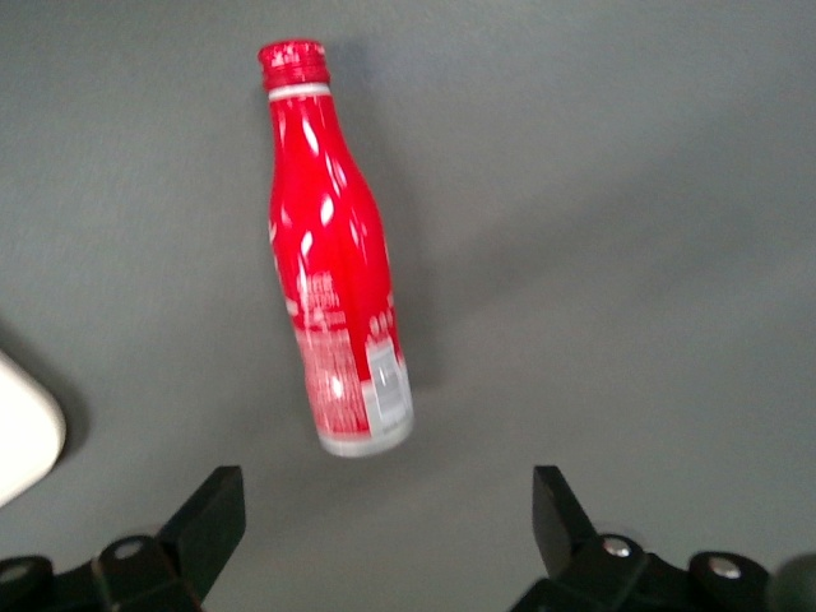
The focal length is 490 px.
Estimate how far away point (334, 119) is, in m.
0.20
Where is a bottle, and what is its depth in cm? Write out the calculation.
Pixel: (329, 307)
Edges: (287, 39), (370, 454)
Apparent span = sqrt((370 - 287)^2 + (454 - 39)^2) = 423 px
True span: about 17.8 cm
Depth = focal length * true span / apparent span = 490 * 17.8 / 423 = 20.6 cm
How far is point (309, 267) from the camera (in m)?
0.20
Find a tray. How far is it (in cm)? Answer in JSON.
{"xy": [18, 432], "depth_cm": 24.7}
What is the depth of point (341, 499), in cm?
29.2
